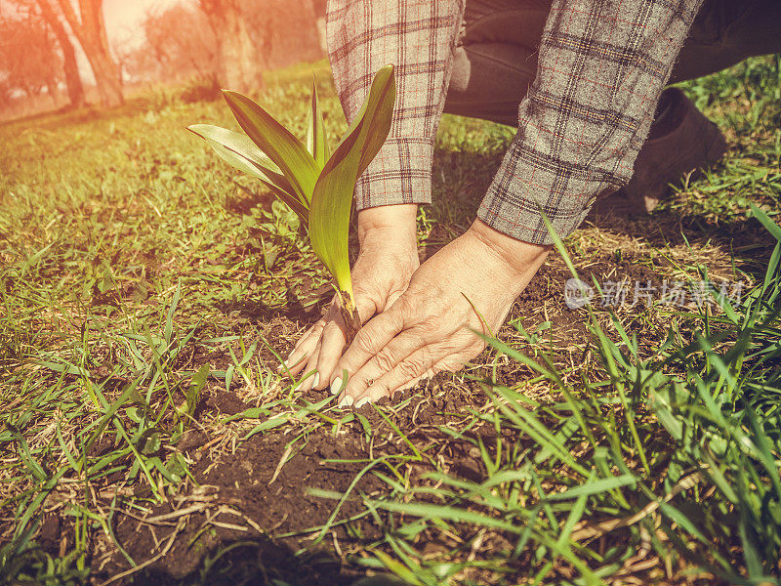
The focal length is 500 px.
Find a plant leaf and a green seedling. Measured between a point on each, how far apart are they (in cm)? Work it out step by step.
Plant leaf: pixel (347, 177), depth ≈ 34.5 cm
Green seedling: pixel (311, 169), depth ≈ 35.7 cm
Offset across the image ≈ 2.7 cm
Depth offset = 35.7 - 34.5 = 1.2 cm
Total distance = √(offset across the image² + depth offset²) = √(2.7² + 1.2²) = 3.0 cm
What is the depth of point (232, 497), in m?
0.337
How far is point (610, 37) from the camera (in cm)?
35.0
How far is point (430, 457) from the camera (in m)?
0.342
